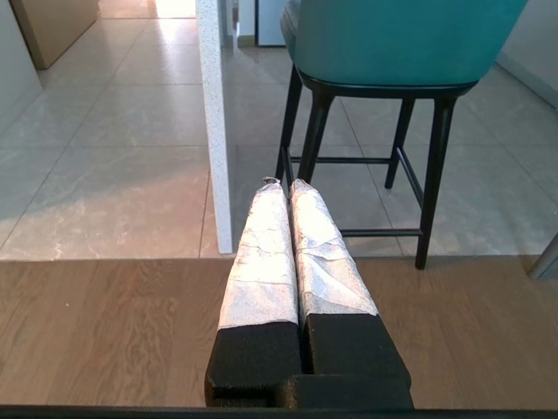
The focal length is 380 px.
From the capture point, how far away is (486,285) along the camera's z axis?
1.10 m

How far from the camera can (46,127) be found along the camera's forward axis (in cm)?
163.6

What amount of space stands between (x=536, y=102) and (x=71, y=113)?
2.27 meters

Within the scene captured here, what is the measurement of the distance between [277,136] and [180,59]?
3.424 feet

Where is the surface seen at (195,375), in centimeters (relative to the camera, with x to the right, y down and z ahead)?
(-19.5, 38.2, 85.7)

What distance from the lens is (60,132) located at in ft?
5.27

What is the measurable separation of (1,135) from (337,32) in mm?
1603

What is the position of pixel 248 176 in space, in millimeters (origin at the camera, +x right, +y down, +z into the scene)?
(-118, -127, 1433)

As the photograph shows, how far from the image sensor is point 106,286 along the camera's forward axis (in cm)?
102.3

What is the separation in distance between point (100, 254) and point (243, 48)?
1.77 metres

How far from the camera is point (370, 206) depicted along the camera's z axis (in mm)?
1332

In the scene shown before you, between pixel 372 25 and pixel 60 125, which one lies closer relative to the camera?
pixel 372 25

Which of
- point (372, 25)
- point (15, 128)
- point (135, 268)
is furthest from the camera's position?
point (15, 128)

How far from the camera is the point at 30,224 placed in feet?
3.87

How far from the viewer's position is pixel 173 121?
1.72m

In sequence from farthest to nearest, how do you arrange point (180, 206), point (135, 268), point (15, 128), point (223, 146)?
point (15, 128) → point (180, 206) → point (135, 268) → point (223, 146)

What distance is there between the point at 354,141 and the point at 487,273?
0.76m

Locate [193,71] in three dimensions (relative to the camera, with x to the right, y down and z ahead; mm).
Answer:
(-493, -792, 2145)

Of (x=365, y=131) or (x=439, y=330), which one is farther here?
(x=365, y=131)

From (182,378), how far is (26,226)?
75.9cm

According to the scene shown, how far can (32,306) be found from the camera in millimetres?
960

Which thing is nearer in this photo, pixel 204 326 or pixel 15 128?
pixel 204 326

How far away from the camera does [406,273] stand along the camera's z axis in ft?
3.66
